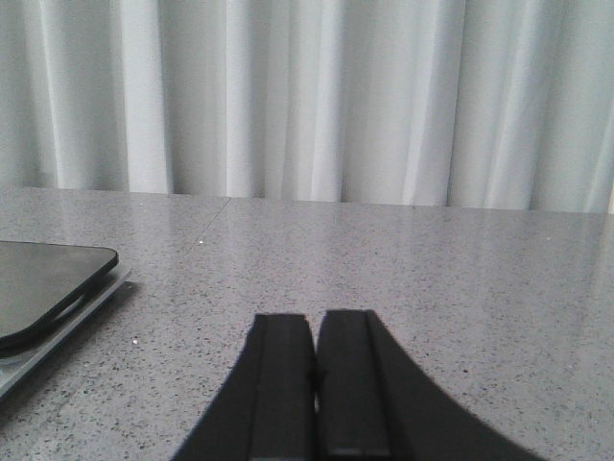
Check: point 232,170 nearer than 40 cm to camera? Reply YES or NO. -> NO
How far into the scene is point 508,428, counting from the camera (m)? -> 0.275 m
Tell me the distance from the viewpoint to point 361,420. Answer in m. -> 0.075 m
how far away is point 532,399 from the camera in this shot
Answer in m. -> 0.301 m
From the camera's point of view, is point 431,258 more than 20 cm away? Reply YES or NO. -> YES
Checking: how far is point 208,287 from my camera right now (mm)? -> 421 mm
